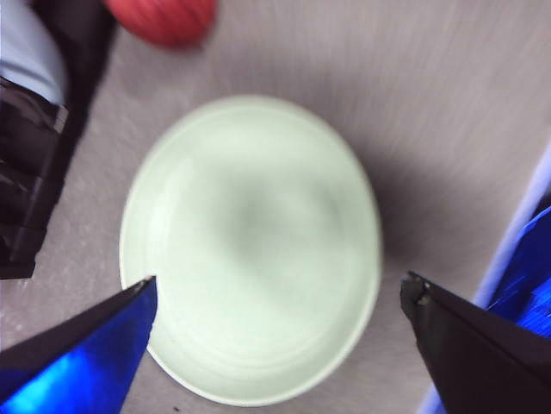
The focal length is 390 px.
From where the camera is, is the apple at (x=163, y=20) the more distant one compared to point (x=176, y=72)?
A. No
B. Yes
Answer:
A
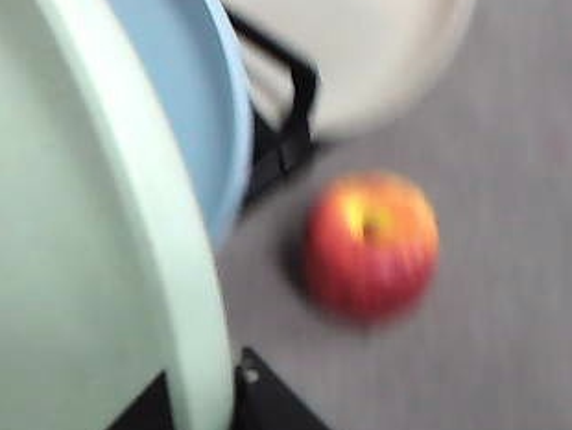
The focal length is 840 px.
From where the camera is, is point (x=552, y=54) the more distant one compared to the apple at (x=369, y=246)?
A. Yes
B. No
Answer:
A
